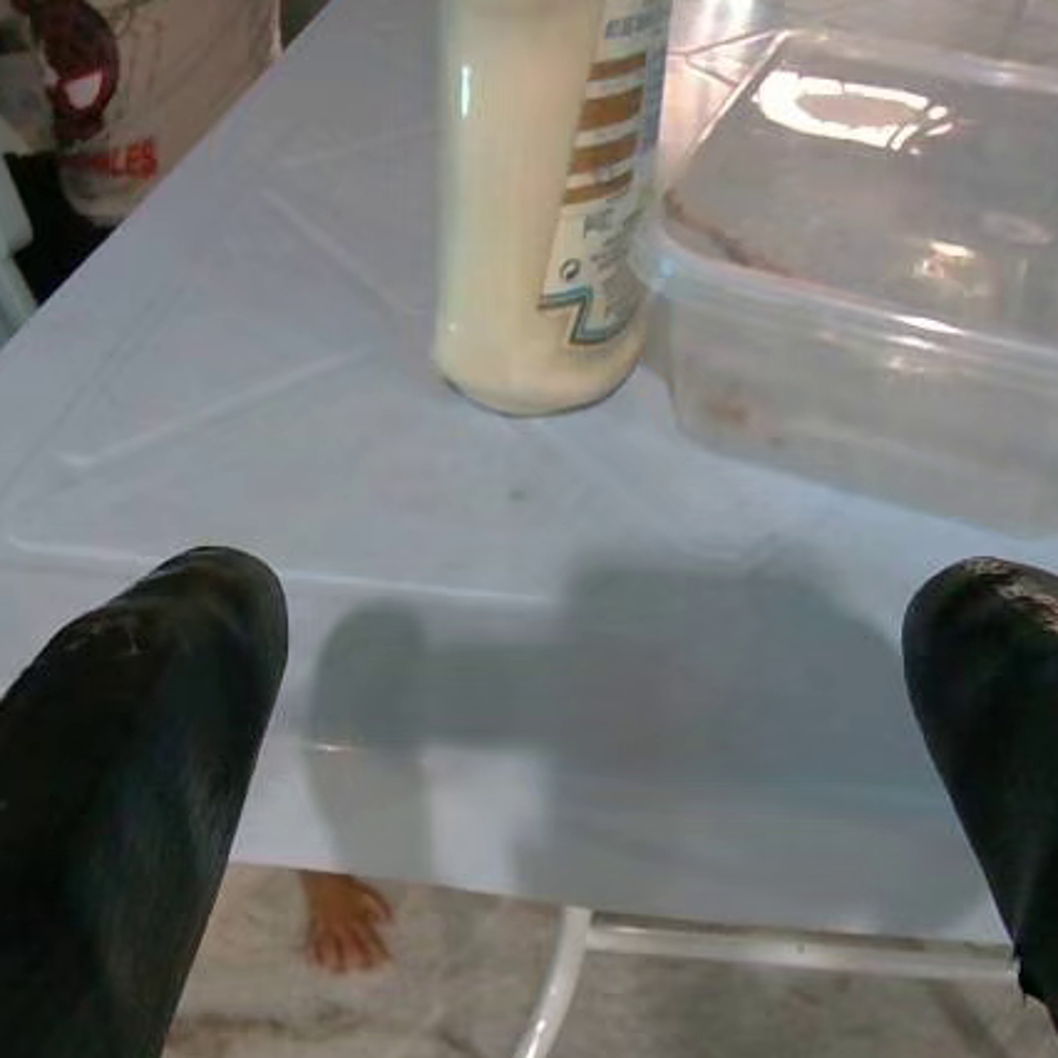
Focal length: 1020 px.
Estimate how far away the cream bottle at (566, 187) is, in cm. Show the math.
Real span: about 4.3 cm
Endpoints: (442, 186), (648, 189)
Span in pixels = sqrt((648 - 442)^2 + (189 - 186)^2) = 206 px
Depth = focal length * real span / span in pixels = 1020 * 4.3 / 206 = 21.3 cm
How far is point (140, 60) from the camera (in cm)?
89.1
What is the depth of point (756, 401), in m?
0.216
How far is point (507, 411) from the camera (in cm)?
23.3
